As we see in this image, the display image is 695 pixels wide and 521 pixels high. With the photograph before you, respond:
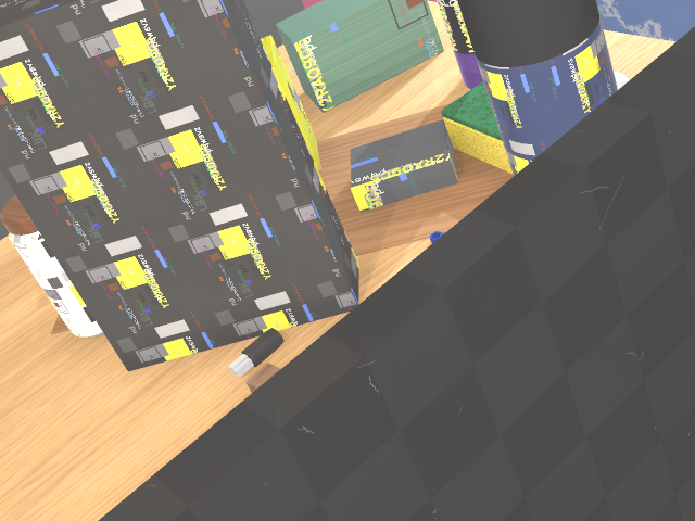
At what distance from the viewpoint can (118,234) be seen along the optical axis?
0.823 metres

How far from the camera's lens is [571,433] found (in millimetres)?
395

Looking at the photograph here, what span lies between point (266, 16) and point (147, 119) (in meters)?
0.757

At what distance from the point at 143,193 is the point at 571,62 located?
0.311m

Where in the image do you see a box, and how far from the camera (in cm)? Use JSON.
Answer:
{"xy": [402, 166], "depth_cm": 95.0}

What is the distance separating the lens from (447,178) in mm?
946

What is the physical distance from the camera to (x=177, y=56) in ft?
2.416

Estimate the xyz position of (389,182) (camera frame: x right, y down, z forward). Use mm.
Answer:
(35, -66, 948)

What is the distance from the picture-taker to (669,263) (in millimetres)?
400

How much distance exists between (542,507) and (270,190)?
17.39 inches

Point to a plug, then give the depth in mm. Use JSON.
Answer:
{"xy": [256, 352], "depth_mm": 845}

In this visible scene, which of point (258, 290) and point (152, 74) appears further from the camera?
point (258, 290)

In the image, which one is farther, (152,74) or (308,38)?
(308,38)

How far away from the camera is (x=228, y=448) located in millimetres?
313

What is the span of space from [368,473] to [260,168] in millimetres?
472

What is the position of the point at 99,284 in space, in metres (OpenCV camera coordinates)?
(-0.189, 0.019, 0.850)

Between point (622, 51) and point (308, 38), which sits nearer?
point (622, 51)

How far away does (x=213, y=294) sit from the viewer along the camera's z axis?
0.855 meters

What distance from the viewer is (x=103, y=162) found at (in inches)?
30.92
